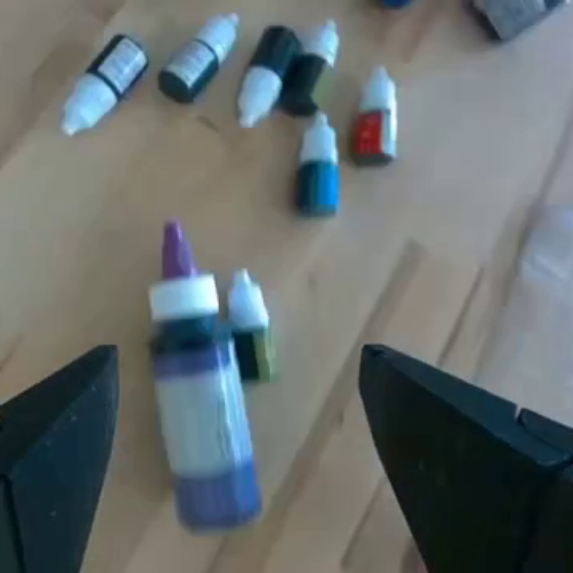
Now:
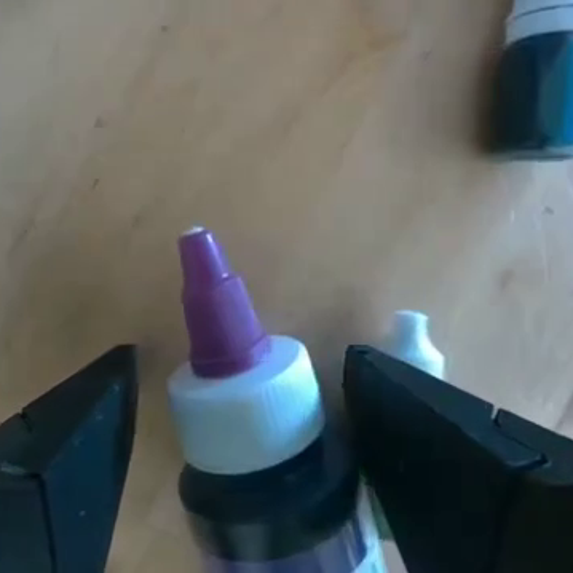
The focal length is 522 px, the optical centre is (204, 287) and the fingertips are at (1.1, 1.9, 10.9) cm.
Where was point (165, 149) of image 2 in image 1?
[143, 198]
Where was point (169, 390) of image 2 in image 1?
[149, 291]
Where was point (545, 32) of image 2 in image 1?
[313, 158]
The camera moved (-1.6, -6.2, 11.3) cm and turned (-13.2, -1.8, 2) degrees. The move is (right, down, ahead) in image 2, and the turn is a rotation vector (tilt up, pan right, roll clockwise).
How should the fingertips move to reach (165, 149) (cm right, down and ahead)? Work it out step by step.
In image 1: (143, 198)
Lens distortion: small
With the camera's turn undone = (143, 198) rotated by (13.2, 1.8, -2) degrees = (151, 69)
Shift in y = 69 - 149 = -80 px
Pixels from centre = 69 - 287 = -218 px
Depth = (focal length * move down - pixels from centre * move ahead) / shift = (522 * (-6.2) - (-218) * 11.3) / (-80) = (-3236.4 - (-2463.4)) / (-80) = -773 / (-80) = 9.7 cm
Right of the camera = (x - centre x) * depth / focal length = (165 - 204) * 9.7 / 522 = -0.7 cm
Down from the camera = (y - centre y) * depth / focal length = (149 - 287) * 9.7 / 522 = -2.6 cm
Offset = (right, down, depth) - fingertips = (-0.7, -2.6, 9.7) - (1.1, 1.9, 10.9) = (-1.8, -4.5, -1.2) cm
Between the fingers? no
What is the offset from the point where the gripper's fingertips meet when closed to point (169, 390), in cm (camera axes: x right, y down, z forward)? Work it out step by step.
In image 1: (149, 291)
Lens distortion: small
With the camera's turn undone = (149, 291) rotated by (13.2, 1.8, -2) degrees = (162, 171)
Shift in y = 171 - 390 = -219 px
Pixels from centre = 171 - 287 = -116 px
Depth = (focal length * move down - pixels from centre * move ahead) / shift = (522 * (-6.2) - (-116) * 11.3) / (-219) = (-3236.4 - (-1310.8)) / (-219) = -1925.6 / (-219) = 8.8 cm
Right of the camera = (x - centre x) * depth / focal length = (169 - 204) * 8.8 / 522 = -0.6 cm
Down from the camera = (y - centre y) * depth / focal length = (390 - 287) * 8.8 / 522 = 1.7 cm
Offset = (right, down, depth) - fingertips = (-0.6, 1.7, 8.8) - (1.1, 1.9, 10.9) = (-1.7, -0.2, -2.1) cm
Between the fingers? yes
